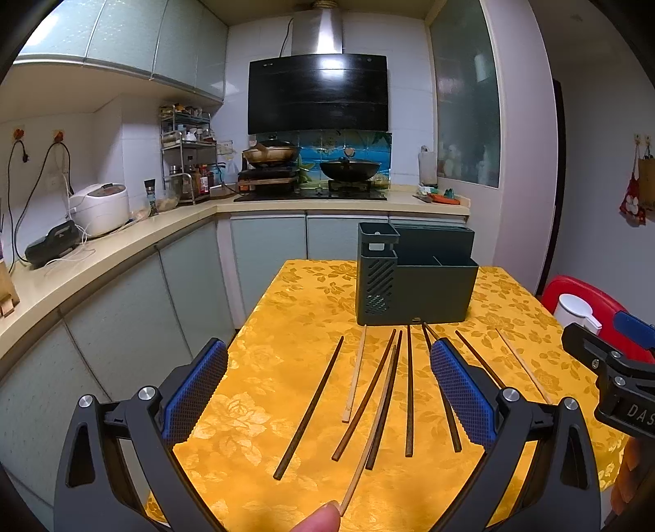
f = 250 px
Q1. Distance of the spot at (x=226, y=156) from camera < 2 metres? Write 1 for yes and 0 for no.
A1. 1

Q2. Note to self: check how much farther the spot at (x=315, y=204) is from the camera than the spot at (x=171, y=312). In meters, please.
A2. 0.285

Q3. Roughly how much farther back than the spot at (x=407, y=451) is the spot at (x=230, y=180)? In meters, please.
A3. 1.231

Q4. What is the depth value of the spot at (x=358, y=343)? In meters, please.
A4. 0.384

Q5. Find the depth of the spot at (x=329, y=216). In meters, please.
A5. 1.082

